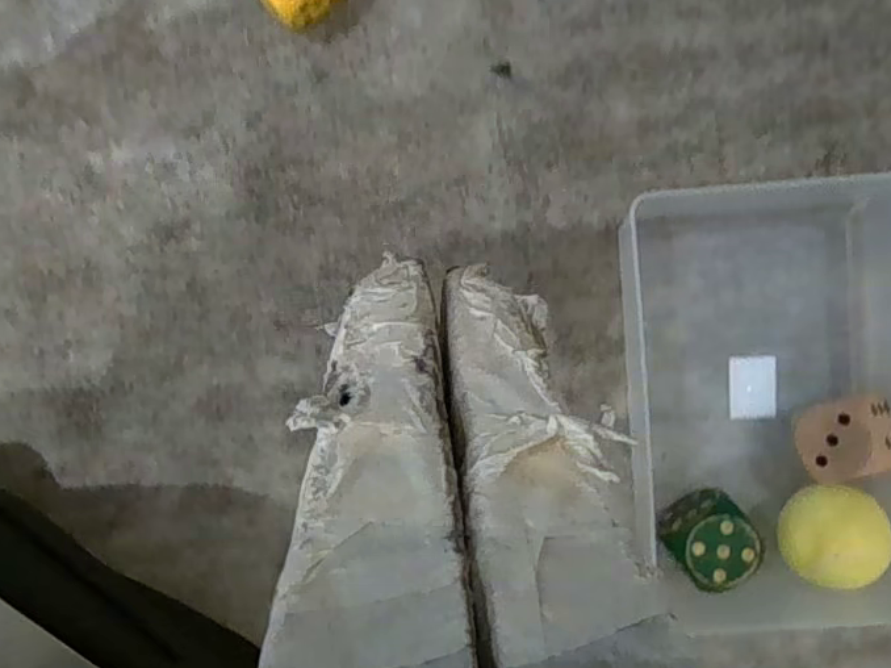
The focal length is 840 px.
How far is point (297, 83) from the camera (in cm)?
58.1
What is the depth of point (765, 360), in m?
0.565
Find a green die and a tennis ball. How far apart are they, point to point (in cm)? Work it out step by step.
Green die: pixel (706, 531), depth: about 52.3 cm
Tennis ball: pixel (835, 525), depth: about 51.5 cm
Offset in the image plane: about 7.7 cm
Depth offset = 52.3 - 51.5 = 0.8 cm
Straight-line distance = sqrt(offset in the image plane^2 + depth offset^2) = sqrt(7.7^2 + 0.8^2) = 7.7 cm
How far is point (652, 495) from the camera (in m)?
0.574
